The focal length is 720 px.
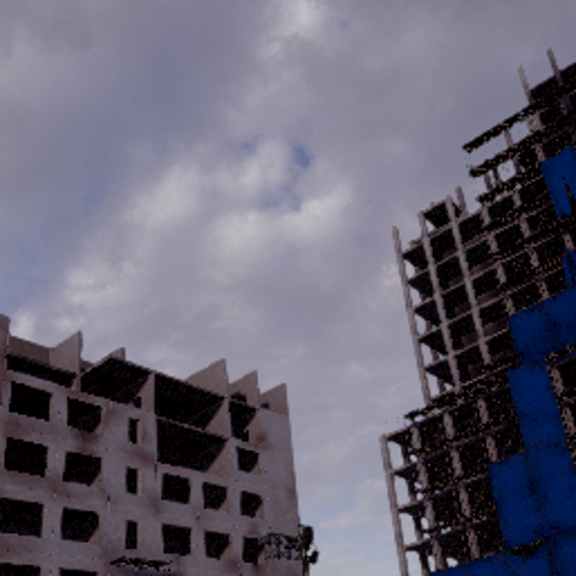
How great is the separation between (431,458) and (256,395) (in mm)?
18562

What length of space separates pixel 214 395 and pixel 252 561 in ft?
50.5

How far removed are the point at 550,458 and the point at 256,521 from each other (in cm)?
2598

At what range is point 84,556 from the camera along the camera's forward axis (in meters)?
47.4

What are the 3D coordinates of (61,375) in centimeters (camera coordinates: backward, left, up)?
(-5914, 1730, -734)

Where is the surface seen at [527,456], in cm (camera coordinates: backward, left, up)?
(-5997, -2137, -1504)

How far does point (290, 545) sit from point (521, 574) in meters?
35.4

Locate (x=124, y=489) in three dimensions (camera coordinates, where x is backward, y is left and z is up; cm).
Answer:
(-5222, 1144, -1477)

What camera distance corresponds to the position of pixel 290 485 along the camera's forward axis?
65.6m

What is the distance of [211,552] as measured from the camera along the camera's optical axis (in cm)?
5885

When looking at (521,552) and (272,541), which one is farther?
(521,552)

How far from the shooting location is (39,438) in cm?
4947

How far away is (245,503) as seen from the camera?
210 feet

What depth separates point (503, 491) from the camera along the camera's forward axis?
6022 cm

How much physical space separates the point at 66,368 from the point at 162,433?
925cm

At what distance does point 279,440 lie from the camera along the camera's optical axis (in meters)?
67.4

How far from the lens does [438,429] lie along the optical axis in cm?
7358

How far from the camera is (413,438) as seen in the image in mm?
71318

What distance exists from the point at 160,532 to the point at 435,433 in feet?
110
